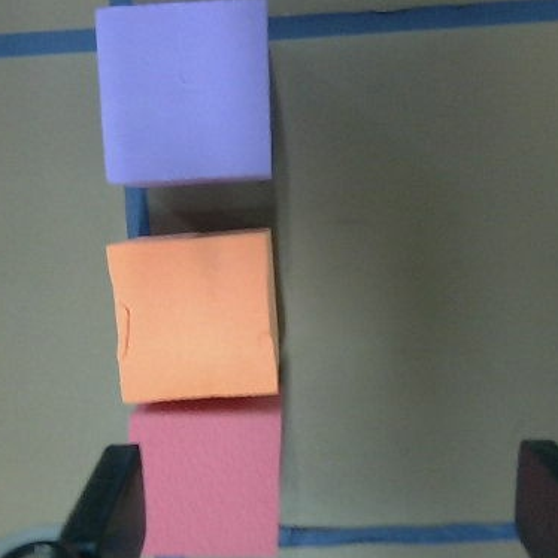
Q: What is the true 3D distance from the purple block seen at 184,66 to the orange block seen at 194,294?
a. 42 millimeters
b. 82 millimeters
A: b.
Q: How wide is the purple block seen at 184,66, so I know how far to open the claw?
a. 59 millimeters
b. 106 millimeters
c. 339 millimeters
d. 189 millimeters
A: a.
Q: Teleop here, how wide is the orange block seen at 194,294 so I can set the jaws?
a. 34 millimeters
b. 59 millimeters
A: b.
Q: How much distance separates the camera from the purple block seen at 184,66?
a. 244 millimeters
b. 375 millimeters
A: a.
